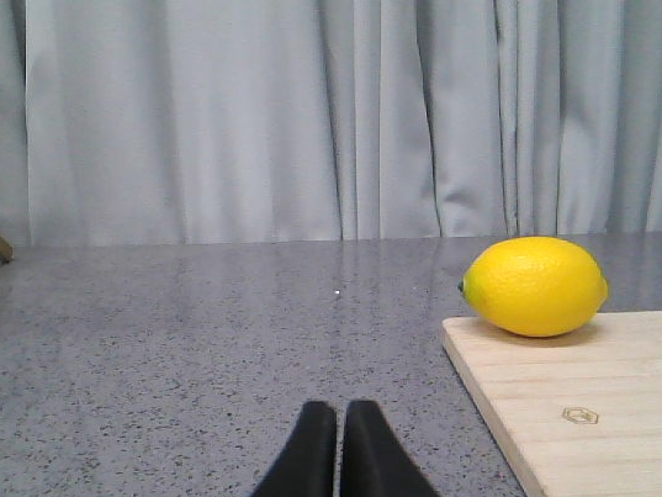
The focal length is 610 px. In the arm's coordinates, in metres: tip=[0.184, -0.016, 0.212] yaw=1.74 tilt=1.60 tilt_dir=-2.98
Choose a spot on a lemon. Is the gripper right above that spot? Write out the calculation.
Lemon: pixel (539, 286)
Spot straight below the gripper: below the picture
Error right in the picture ≈ 0.126 m
Error up in the picture ≈ 0.242 m
Picture right, in the arm's axes = (cos(yaw), sin(yaw)) = (cos(1.74), sin(1.74)) = (-0.168, 0.986)
Picture up, in the arm's axes = (-sin(yaw), cos(yaw)) = (-0.986, -0.168)
Move = error right * picture right + error up * picture up = 0.126 * (-0.168, 0.986) + 0.242 * (-0.986, -0.168) = (-0.260, 0.084) m
Target = tip + move = (0.184, -0.016) + (-0.260, 0.084) = (-0.076, 0.068) m
Length of the move = sqrt((-0.260)^2 + 0.084^2) = 0.273 m
Lined up (within 0.02 m)? 0.273 >= 0.02, so no
